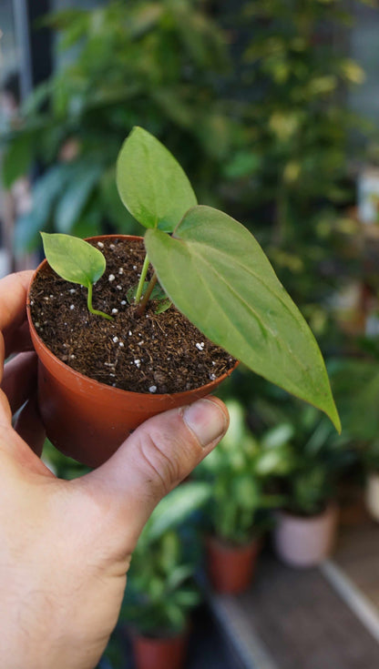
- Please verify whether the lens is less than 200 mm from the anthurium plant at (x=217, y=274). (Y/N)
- N
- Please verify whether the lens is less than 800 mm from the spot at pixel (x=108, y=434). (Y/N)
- Y
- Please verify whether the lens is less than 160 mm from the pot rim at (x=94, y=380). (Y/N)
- N
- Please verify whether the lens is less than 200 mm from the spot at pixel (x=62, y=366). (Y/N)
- N
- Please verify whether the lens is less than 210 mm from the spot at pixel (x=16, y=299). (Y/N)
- N
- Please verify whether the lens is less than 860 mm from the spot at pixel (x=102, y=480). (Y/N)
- Y
